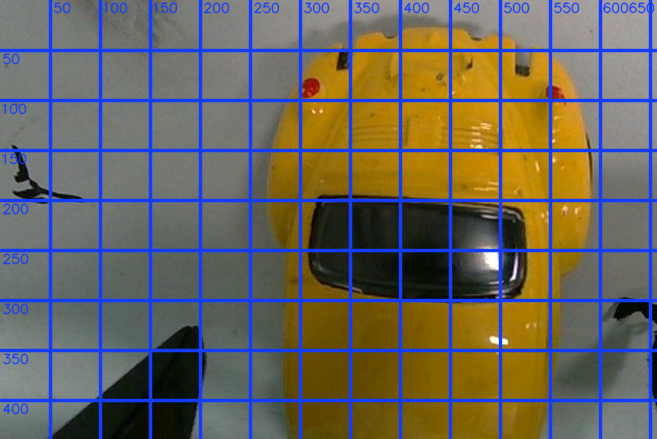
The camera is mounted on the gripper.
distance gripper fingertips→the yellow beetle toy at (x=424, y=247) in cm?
3.6 cm
